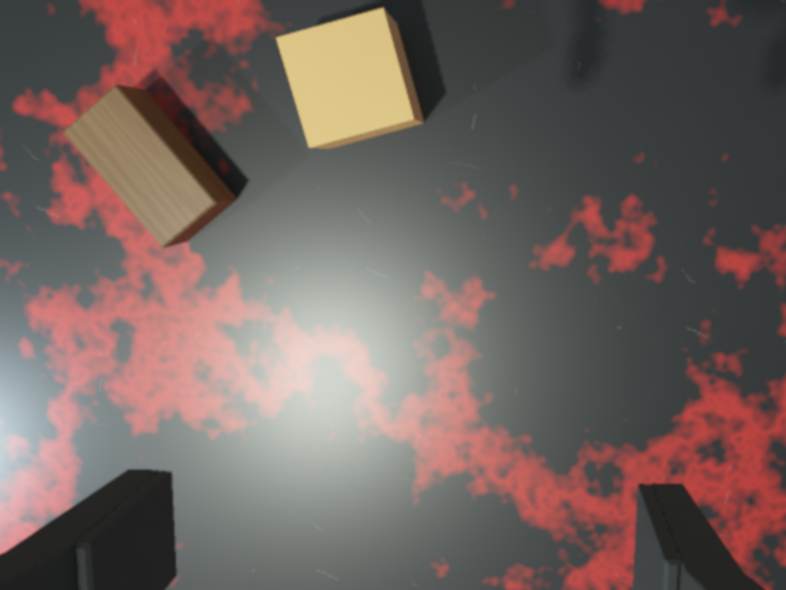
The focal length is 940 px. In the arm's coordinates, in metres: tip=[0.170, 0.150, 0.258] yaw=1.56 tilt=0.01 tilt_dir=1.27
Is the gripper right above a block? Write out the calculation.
Block: pixel (350, 80)
Going straight down, the gripper lands at: (478, 273)
Offset right in the picture ~ -0.051 m
Offset up in the picture ~ 0.081 m
Picture right, in the arm's axes = (cos(yaw), sin(yaw)) = (cos(1.56), sin(1.56)) = (0.011, 1.000)
Picture up, in the arm's axes = (-sin(yaw), cos(yaw)) = (-1.000, 0.011)
Move = offset right * picture right + offset up * picture up = -0.051 * (0.011, 1.000) + 0.081 * (-1.000, 0.011) = (-0.082, -0.050) m
New position = tip + move = (0.170, 0.150) + (-0.082, -0.050) = (0.088, 0.100) m
Distance to move = sqrt((-0.082)**2 + (-0.050)**2) = 0.096 m
Lined up (within 0.02 m)? 0.096 >= 0.02, so no
